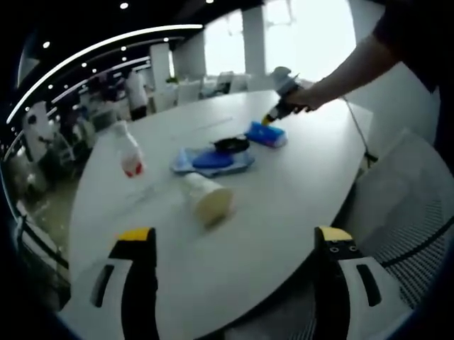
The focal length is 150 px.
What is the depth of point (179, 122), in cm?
71.2
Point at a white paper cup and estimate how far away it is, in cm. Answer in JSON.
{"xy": [208, 198], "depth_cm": 22.5}
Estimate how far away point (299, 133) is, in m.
0.530
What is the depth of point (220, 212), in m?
0.257
